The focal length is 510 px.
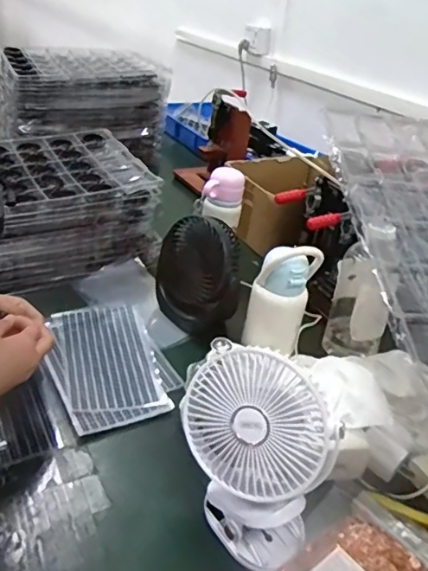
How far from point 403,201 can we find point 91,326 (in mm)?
520

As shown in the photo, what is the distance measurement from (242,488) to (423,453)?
0.265 m

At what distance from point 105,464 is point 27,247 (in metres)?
0.408

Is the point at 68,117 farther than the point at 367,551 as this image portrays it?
Yes

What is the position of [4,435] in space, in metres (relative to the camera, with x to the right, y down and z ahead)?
(-0.256, 0.182, 0.626)

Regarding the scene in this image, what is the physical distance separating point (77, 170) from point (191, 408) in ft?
1.942

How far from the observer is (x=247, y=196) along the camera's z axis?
109.5cm

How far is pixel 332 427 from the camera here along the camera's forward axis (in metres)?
0.540

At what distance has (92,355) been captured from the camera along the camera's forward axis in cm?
78.1

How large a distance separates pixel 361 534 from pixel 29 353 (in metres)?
0.411

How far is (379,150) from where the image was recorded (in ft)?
2.623

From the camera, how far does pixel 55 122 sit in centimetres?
129.9

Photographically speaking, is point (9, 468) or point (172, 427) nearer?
point (9, 468)

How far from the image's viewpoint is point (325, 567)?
22.01 inches

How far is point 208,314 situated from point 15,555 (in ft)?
1.418

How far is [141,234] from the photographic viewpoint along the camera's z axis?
96.9 centimetres

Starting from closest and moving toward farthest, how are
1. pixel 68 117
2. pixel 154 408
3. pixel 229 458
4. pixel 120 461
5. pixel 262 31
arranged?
pixel 229 458 → pixel 120 461 → pixel 154 408 → pixel 68 117 → pixel 262 31

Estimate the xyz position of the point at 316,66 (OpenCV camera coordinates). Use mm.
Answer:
(312, -671, 1522)

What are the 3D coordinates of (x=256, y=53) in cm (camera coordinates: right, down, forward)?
(14.5, -78.8, 166.5)

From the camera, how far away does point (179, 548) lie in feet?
1.884

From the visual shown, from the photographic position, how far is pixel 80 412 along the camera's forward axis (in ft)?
2.228

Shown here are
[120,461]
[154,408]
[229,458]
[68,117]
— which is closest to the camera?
[229,458]
